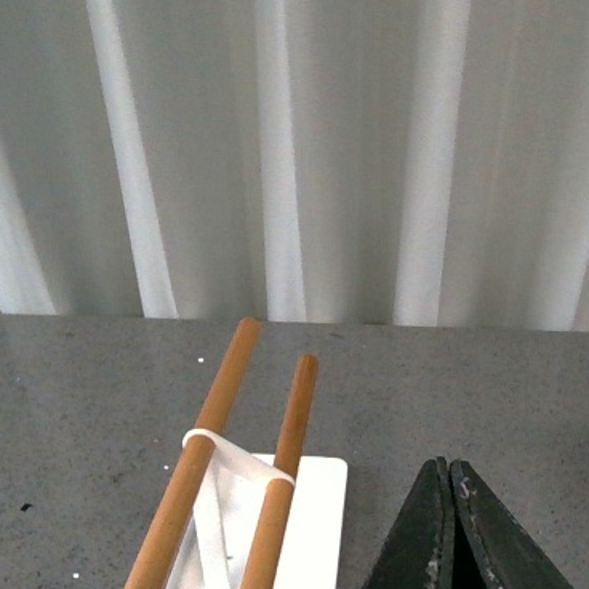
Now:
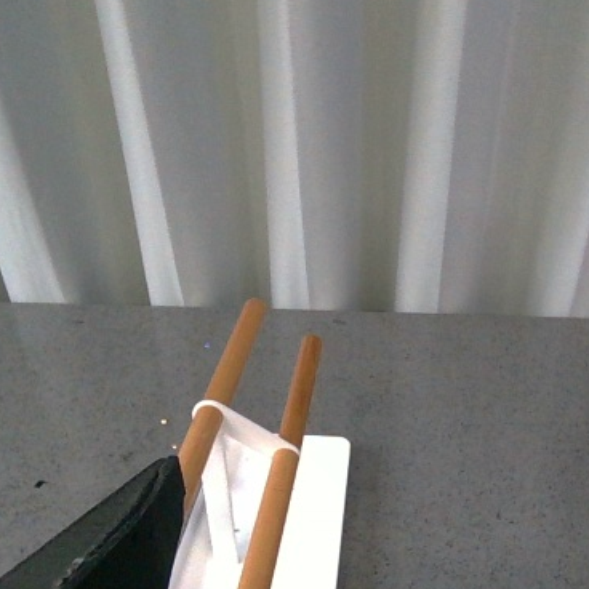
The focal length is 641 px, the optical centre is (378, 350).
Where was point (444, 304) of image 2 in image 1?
[444, 317]
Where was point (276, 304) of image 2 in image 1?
[272, 317]
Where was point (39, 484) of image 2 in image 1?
[25, 507]
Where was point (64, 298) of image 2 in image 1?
[55, 309]
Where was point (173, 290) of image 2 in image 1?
[167, 301]
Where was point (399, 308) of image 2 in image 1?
[398, 320]
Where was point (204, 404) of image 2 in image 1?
[195, 432]
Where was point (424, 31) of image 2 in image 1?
[426, 40]
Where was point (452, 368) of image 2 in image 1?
[452, 385]
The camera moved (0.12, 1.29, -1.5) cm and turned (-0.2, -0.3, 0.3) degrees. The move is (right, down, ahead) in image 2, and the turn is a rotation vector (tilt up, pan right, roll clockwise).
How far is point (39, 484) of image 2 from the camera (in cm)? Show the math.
Same point in image 1: (25, 507)
Lens distortion: small
Corrected for the turn = (25, 507) rotated by (0.2, 0.3, -0.3) degrees = (30, 506)
Shift in y = 506 - 484 = 22 px
Pixels from centre = 506 - 350 = 156 px
Depth = (focal length × move down - pixels from centre × move ahead) / shift = (641 × 1.29 - 156 × (-1.5)) / 22 = (826.89 - (-234)) / 22 = 1060.89 / 22 = 48.2 cm
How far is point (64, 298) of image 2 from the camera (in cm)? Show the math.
Same point in image 1: (55, 309)
Lens distortion: small
Corrected for the turn = (55, 309) rotated by (0.2, 0.3, -0.3) degrees = (59, 309)
Shift in y = 309 - 298 = 11 px
Pixels from centre = 309 - 350 = -41 px
Depth = (focal length × move down - pixels from centre × move ahead) / shift = (641 × 1.29 - (-41) × (-1.5)) / 11 = (826.89 - 61.5) / 11 = 765.39 / 11 = 69.6 cm
